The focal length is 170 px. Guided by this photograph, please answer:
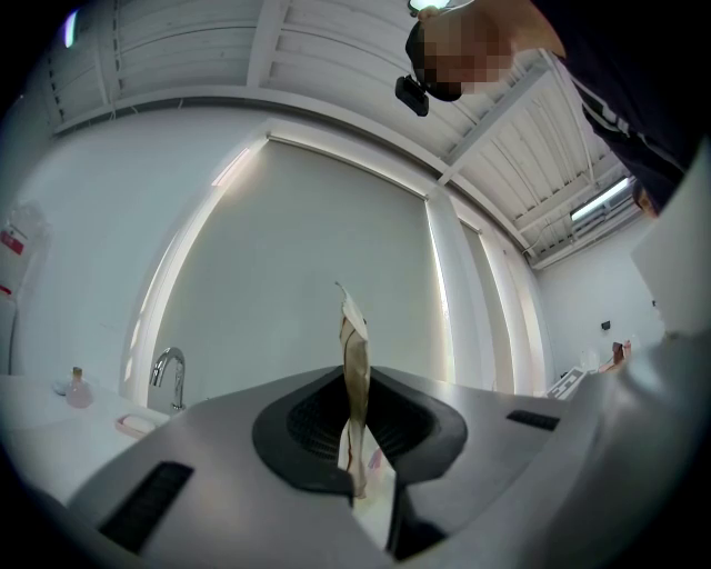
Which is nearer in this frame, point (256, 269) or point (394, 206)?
point (256, 269)

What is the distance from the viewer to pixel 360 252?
961 mm

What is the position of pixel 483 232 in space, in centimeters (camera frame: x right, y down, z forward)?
(173.2, -69.8, 188.2)

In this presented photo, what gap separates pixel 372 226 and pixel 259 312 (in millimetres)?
857

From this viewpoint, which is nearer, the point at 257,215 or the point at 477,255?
the point at 257,215

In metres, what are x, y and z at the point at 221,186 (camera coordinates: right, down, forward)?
(-0.718, -0.532, 0.685)

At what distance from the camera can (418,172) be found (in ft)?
4.53

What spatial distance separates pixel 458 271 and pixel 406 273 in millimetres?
466

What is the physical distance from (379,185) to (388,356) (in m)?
1.35

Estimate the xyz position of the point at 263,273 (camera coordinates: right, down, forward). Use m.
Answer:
(-0.402, -0.047, 0.686)

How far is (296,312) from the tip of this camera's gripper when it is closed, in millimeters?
639

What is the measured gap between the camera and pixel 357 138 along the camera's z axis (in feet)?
3.90

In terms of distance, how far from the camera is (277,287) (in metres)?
0.69

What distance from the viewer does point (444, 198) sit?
4.847ft

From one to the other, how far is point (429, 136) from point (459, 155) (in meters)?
0.35

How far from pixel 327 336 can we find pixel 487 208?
2374 millimetres

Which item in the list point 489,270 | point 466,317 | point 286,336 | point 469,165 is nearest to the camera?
point 286,336

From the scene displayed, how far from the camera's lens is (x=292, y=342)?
63.9 centimetres

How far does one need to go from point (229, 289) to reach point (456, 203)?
2131 mm

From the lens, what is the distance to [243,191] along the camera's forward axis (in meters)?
0.78

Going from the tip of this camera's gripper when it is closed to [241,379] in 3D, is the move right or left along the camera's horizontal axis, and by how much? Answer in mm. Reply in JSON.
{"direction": "left", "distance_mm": 428}

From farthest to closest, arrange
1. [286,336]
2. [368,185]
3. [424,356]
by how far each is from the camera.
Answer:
[368,185] > [424,356] > [286,336]

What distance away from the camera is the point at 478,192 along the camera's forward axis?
153.9 cm

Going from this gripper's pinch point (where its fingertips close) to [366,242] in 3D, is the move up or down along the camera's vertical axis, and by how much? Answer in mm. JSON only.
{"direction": "up", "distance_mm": 310}

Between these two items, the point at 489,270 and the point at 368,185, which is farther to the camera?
the point at 489,270

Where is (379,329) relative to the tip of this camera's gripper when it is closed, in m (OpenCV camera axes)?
(0.116, 0.176, 0.723)

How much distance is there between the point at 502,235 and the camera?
6.452ft
